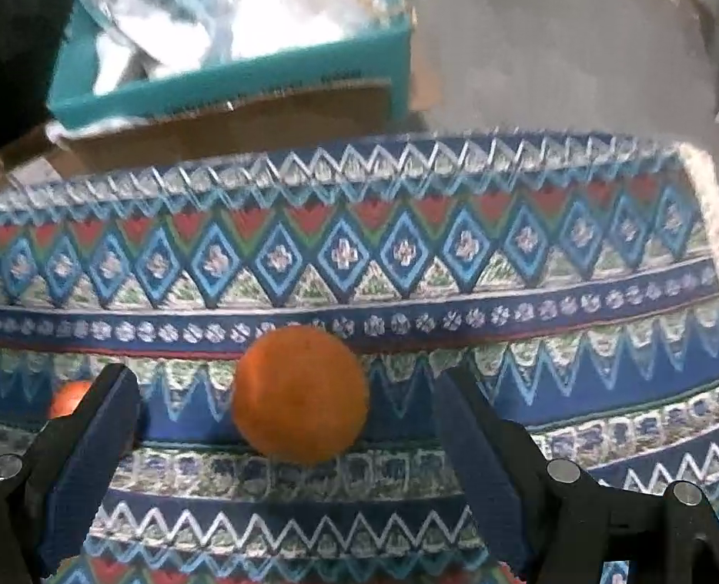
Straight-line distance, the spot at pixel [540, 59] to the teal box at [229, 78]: 30.5 inches.
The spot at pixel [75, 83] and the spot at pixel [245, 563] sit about 18.2 inches from each other.
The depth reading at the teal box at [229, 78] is 14.7 inches.
